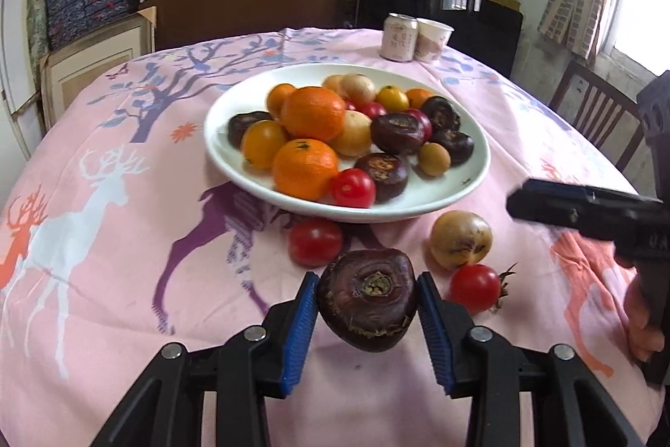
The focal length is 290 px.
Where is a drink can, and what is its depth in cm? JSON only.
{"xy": [400, 28], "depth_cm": 43.9}
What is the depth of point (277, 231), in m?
0.185
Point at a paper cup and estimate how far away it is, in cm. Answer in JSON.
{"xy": [434, 35], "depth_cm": 45.6}
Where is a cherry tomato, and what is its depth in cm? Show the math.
Position in the image: (315, 240)
Edges: (289, 242), (342, 242)
Apparent size = 342 − 289 = 53 px
Real size ≈ 3.1 cm
Depth = focal length × real size / apparent size = 290 × 3.1 / 53 = 17.0 cm
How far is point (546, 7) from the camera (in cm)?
103.3
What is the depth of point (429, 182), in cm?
23.1
